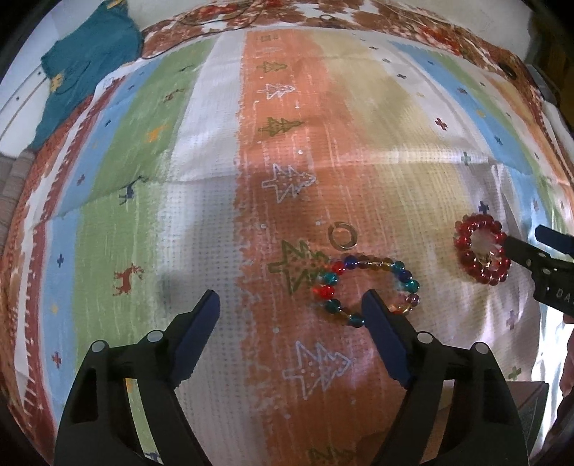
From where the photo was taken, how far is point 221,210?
159mm

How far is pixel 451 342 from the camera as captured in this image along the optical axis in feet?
0.394

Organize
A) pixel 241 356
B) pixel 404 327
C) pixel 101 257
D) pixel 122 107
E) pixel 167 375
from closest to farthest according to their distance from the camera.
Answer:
pixel 167 375
pixel 404 327
pixel 241 356
pixel 101 257
pixel 122 107

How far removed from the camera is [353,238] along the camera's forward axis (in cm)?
15.3

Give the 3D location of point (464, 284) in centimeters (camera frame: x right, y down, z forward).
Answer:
(14.1, 3.9, 13.5)

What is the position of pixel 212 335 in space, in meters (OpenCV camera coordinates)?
(-0.050, 0.063, 0.125)

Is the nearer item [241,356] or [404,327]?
[404,327]

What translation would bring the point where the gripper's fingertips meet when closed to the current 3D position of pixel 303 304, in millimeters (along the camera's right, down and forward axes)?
(8, 8, 5)

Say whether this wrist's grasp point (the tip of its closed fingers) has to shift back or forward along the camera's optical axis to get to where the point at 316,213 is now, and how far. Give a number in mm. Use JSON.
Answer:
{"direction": "forward", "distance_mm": 29}

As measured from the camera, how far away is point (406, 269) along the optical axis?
14.4 cm

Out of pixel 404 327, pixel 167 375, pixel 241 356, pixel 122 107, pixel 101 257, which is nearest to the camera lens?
pixel 167 375

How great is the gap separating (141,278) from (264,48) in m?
0.372

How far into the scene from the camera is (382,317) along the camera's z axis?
0.276ft

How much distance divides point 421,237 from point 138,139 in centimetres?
30.5

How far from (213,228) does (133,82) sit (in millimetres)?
411

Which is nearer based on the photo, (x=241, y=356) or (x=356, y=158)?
(x=241, y=356)

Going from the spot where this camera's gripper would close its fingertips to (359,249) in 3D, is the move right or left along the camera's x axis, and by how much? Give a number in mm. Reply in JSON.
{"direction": "right", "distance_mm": 48}

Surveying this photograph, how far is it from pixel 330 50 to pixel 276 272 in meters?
0.361

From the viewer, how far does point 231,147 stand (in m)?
0.182

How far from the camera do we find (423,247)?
0.148m

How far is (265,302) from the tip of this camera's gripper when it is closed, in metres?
0.018

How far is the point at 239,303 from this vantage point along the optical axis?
0.134m

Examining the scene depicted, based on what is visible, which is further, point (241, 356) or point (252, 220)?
point (252, 220)

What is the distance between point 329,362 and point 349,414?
0.044m

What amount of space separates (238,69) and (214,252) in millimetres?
261

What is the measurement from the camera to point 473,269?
137 millimetres

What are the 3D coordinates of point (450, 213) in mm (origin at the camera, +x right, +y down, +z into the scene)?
(140, -20, 156)
